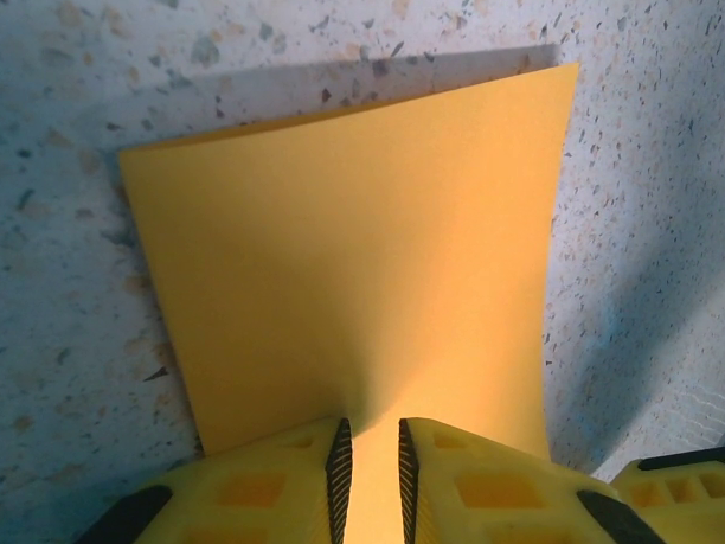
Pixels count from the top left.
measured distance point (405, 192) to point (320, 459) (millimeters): 47
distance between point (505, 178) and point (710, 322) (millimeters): 246
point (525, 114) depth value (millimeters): 99
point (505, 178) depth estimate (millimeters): 100
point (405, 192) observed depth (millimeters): 82
